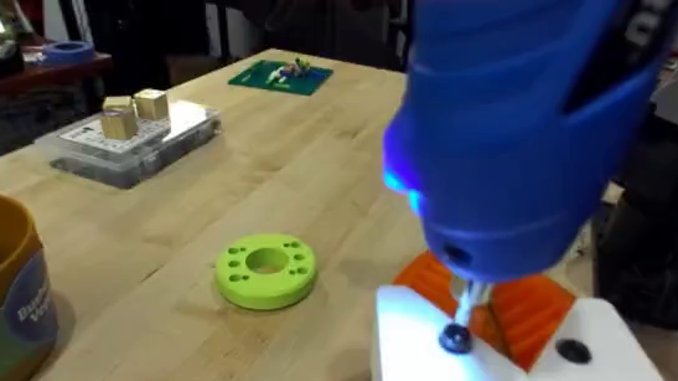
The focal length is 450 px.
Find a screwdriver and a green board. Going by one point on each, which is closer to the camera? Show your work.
Screwdriver: pixel (522, 124), depth ≈ 7.4 cm
Green board: pixel (283, 76), depth ≈ 89.8 cm
Compare the depths: 7.4 < 89.8
Answer: screwdriver
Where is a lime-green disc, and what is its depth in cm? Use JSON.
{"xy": [267, 269], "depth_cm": 41.8}
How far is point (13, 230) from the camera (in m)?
0.33
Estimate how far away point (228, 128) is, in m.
0.68
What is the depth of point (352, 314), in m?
0.39
